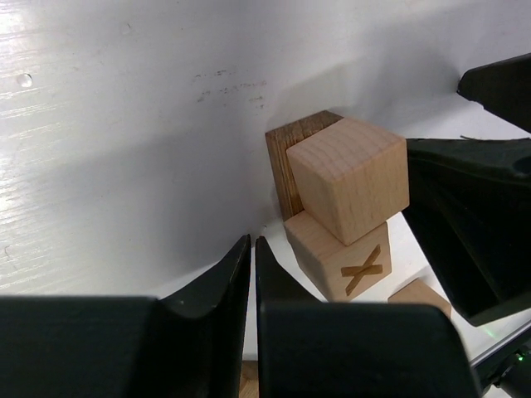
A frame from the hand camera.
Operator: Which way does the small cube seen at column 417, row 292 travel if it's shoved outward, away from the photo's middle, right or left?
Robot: right
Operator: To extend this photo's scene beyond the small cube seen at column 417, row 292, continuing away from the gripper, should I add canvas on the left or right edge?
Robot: right
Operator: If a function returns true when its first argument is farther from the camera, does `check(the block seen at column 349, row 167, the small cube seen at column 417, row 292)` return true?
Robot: no
